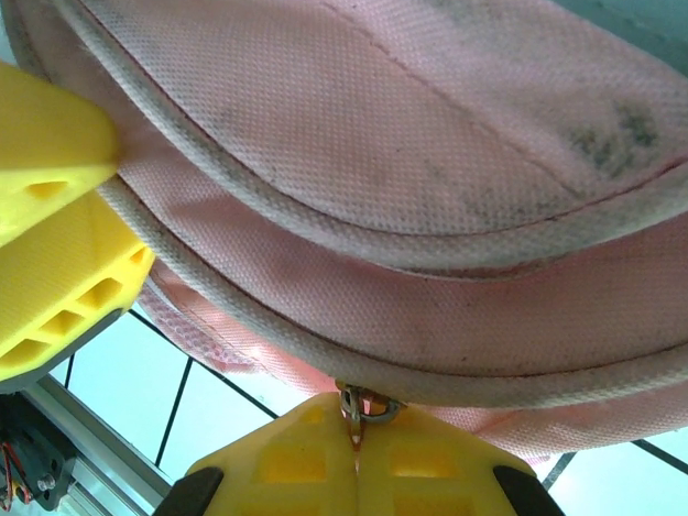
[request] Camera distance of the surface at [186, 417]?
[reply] Somewhere near 28.4 cm.
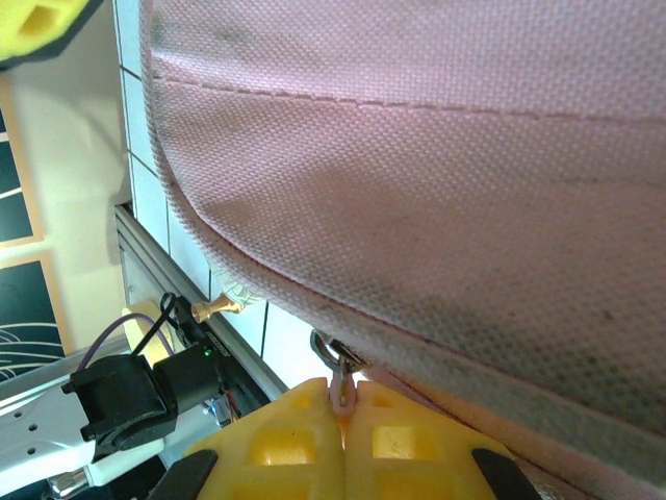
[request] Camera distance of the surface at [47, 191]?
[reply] Somewhere near 55.6 cm.
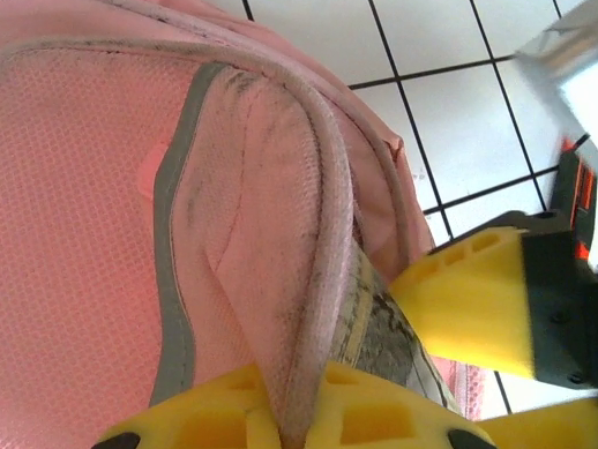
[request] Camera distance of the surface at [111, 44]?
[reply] Somewhere near 16.6 cm.
